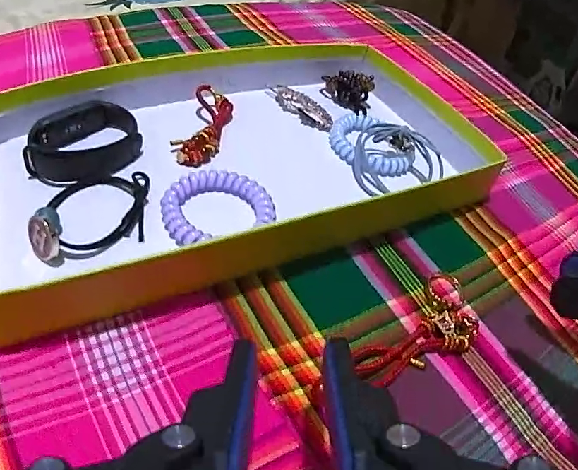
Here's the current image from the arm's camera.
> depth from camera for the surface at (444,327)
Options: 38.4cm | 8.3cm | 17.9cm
17.9cm
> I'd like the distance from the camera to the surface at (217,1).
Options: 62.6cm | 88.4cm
62.6cm
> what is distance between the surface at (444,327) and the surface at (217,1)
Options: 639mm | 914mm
639mm
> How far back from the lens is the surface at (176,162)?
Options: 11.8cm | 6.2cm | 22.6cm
22.6cm
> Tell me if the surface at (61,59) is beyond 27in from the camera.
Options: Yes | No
No
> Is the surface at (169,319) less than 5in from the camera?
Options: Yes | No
No
